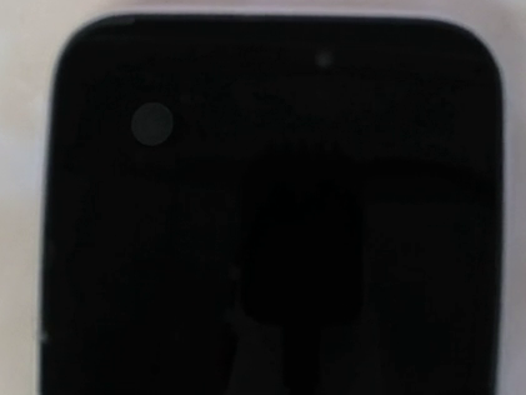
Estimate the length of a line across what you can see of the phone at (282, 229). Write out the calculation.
Actual size ≈ 6.6 cm
Endpoints: (44, 227), (501, 232)
Size in pixels = √((501 − 44)² + (232 − 227)²) = 457 px
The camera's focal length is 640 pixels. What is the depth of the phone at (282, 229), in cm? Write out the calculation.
Depth = focal length × actual size / size in pixels = 640 × 6.6 / 457 = 9.2 cm
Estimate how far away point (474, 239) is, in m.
0.089
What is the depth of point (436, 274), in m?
0.088
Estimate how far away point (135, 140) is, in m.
0.086
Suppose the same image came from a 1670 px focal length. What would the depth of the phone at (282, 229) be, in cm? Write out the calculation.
Depth = focal length × actual size / size in pixels = 1670 × 6.6 / 457 = 24.1 cm
